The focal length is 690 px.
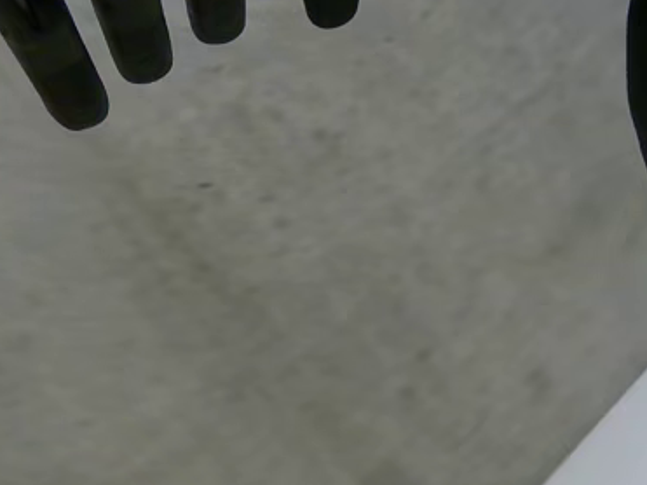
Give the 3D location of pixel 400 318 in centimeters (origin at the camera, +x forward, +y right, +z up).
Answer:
(65.7, 7.4, -7.4)

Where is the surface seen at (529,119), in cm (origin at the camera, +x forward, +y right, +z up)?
(76.0, 22.8, 13.6)

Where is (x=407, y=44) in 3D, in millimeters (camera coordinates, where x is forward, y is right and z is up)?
(755, 91, 214)

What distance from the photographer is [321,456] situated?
602 mm

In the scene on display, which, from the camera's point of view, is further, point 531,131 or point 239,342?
point 531,131

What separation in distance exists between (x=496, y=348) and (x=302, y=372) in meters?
0.197

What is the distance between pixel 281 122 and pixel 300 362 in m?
0.239

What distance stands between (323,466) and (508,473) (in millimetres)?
180

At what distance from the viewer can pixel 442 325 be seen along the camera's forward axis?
0.664 metres

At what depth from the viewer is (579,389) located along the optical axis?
67.4cm

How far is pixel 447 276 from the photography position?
68.1cm

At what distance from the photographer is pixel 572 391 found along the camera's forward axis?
0.673m

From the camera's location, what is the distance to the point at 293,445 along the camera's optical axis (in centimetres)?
60.0

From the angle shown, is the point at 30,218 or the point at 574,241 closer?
the point at 30,218

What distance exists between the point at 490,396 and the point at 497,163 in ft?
0.819

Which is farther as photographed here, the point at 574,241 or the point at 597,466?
the point at 574,241

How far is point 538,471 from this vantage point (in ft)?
2.097

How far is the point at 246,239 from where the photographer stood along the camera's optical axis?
2.128 ft

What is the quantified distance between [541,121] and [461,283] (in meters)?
0.220

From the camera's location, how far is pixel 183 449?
22.83 inches

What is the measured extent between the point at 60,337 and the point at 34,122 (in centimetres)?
20.1
